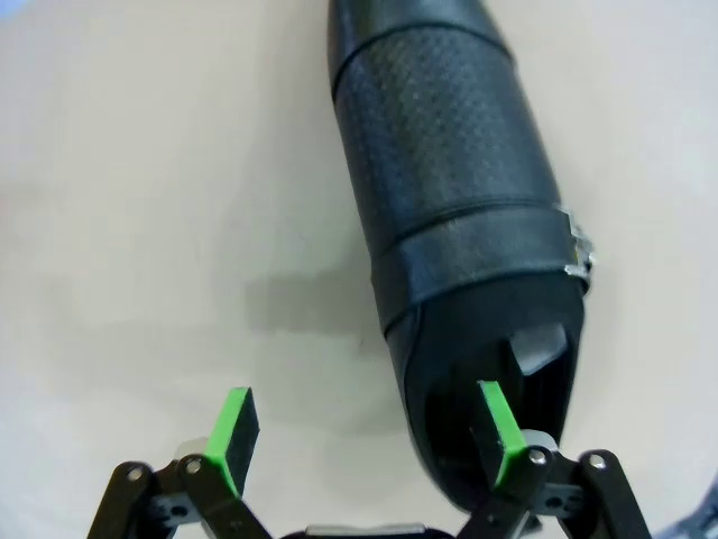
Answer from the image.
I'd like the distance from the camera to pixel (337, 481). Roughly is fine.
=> 250 mm
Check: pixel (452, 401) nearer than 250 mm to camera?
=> Yep
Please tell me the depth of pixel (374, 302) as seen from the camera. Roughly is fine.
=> 209 mm
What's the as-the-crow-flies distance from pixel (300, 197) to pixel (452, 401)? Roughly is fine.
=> 117 mm
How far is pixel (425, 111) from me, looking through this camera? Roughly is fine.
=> 126 mm
